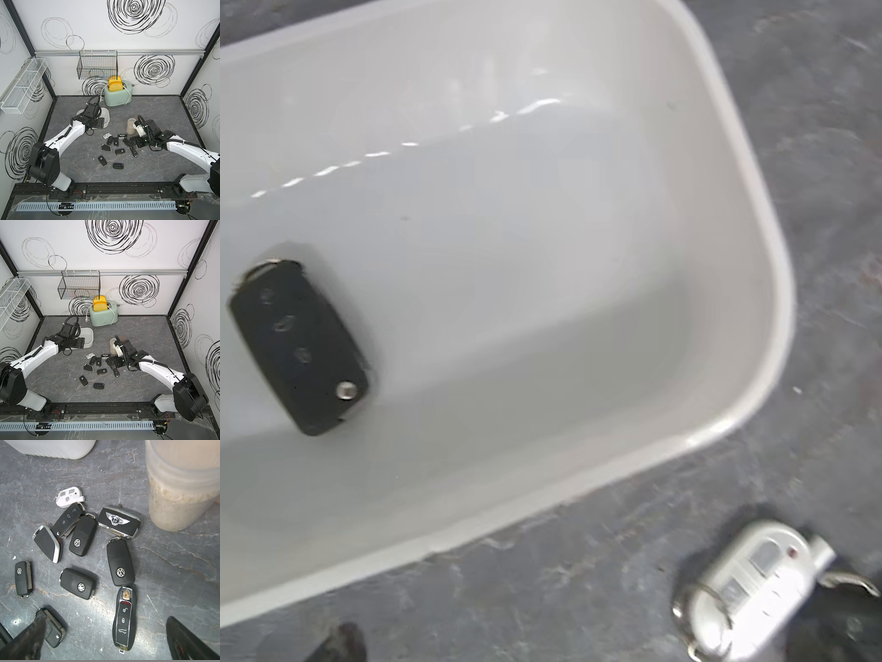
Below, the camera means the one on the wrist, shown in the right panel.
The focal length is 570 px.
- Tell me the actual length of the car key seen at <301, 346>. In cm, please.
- 6.9 cm
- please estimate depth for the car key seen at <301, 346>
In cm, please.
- 22.2 cm
